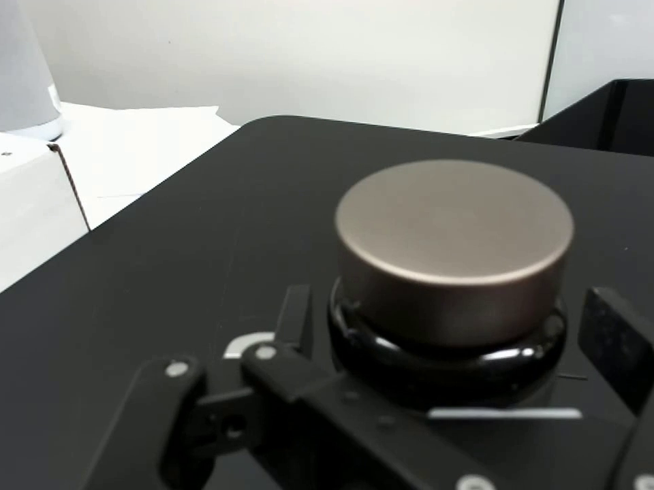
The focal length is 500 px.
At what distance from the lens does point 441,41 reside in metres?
1.219

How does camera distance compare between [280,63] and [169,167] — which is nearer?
[169,167]

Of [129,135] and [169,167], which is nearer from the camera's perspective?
[169,167]

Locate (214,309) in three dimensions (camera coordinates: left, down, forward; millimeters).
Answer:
(87, 50, 394)

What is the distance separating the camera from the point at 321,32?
1289 millimetres

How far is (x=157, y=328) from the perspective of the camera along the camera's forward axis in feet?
1.251

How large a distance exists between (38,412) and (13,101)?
0.517 meters

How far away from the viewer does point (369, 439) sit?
8.1cm

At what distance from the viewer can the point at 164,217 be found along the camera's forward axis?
0.514 metres

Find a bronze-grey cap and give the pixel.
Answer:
(452, 224)

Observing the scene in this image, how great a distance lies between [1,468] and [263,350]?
0.881 feet

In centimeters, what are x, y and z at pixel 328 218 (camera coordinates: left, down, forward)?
(-0.1, -2.6, 49.2)

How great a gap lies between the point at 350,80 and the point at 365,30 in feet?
0.440

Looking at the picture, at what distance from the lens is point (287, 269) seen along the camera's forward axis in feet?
1.405

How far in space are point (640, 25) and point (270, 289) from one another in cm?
114.9

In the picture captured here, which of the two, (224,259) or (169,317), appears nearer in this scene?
(169,317)

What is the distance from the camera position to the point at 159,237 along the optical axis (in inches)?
19.03

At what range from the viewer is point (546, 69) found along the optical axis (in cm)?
119.5
